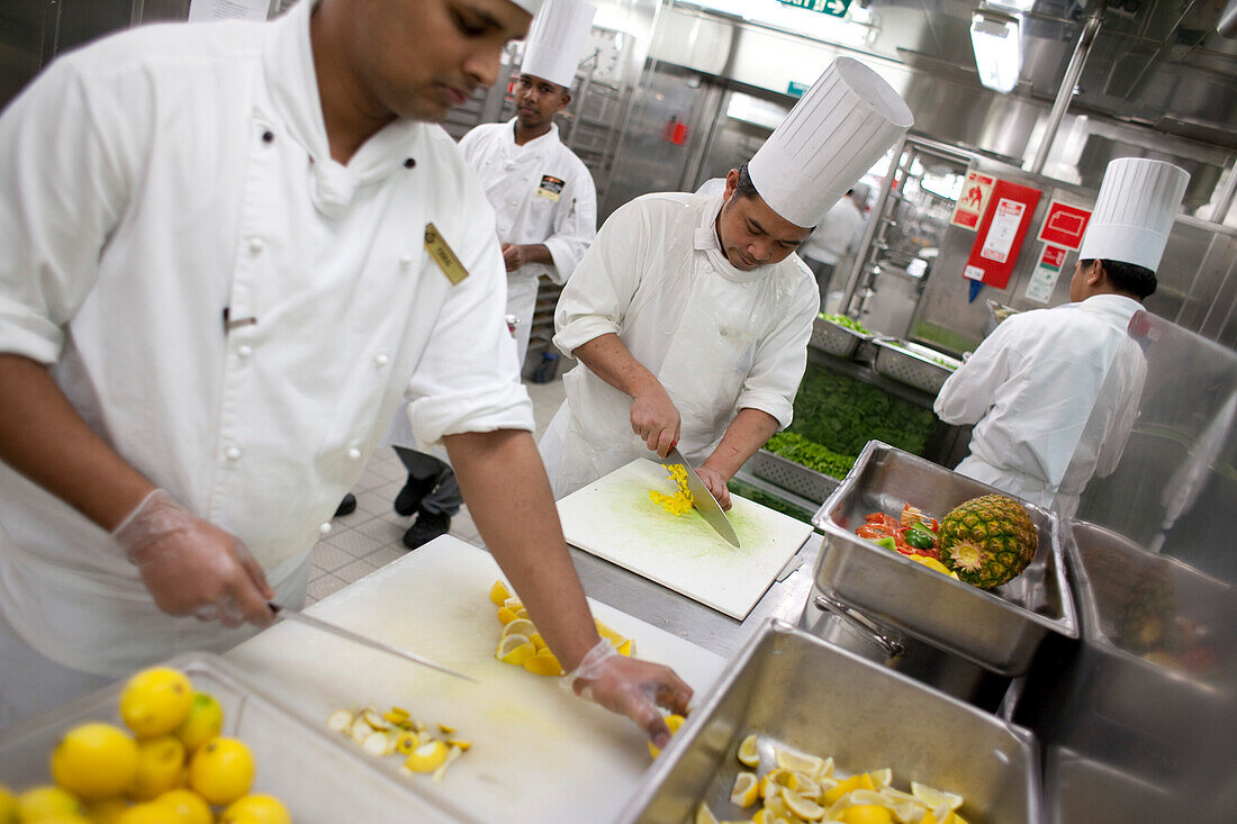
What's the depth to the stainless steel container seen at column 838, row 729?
1.256 metres.
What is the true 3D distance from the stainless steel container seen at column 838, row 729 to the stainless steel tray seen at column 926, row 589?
0.212 metres.
